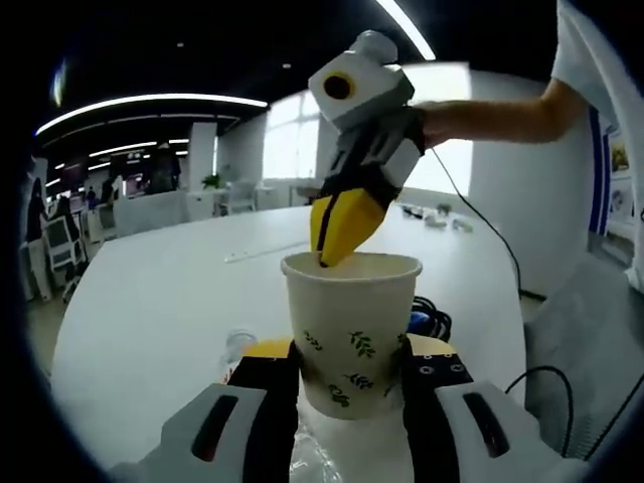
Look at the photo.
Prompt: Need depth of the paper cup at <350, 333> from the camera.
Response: 81 millimetres

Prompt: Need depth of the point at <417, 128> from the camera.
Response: 134 millimetres

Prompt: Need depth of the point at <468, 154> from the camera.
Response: 1892 millimetres

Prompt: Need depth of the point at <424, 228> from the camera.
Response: 908 millimetres

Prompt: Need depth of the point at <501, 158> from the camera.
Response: 1650 millimetres

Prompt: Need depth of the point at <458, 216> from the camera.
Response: 1534 millimetres

